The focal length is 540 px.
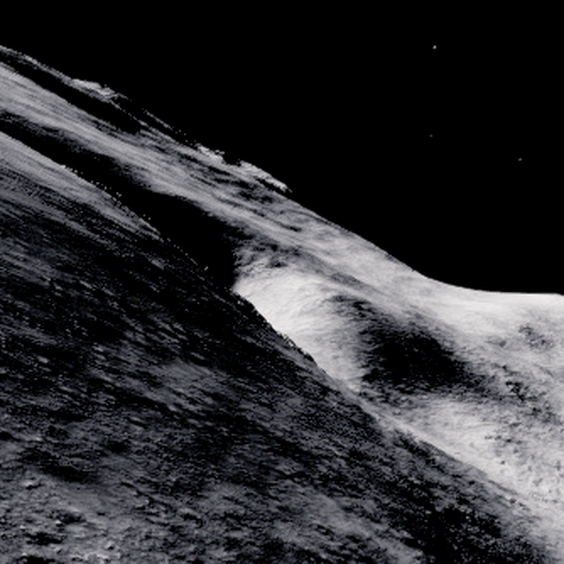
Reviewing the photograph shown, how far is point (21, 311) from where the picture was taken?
1424 cm

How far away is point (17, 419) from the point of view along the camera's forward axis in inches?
401

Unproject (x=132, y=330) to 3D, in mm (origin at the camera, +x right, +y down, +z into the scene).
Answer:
(-4889, 1690, 18124)

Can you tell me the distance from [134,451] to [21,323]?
4.60 meters

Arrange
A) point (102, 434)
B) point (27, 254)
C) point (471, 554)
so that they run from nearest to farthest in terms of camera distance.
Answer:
point (102, 434) < point (27, 254) < point (471, 554)

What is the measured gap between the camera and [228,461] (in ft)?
46.8

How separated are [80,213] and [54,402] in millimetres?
16573

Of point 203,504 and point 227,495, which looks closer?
point 203,504

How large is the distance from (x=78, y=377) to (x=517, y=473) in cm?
6193

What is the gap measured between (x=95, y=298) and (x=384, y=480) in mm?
13443

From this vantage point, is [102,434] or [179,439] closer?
[102,434]

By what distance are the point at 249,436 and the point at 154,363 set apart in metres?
3.71

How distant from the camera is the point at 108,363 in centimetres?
1484

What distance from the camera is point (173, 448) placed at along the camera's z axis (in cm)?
1293

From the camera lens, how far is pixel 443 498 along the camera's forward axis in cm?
2503

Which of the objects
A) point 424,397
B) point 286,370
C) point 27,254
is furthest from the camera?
point 424,397

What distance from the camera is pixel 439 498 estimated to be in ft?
81.0

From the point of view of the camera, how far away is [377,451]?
2496 centimetres

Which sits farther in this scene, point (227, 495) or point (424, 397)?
point (424, 397)

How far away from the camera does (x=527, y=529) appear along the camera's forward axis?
28.9m

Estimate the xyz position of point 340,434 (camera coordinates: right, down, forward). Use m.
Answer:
(2.62, 6.85, 23.36)

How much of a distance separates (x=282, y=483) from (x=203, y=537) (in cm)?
514

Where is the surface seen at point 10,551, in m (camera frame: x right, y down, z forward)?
(-3.66, 3.70, 7.36)
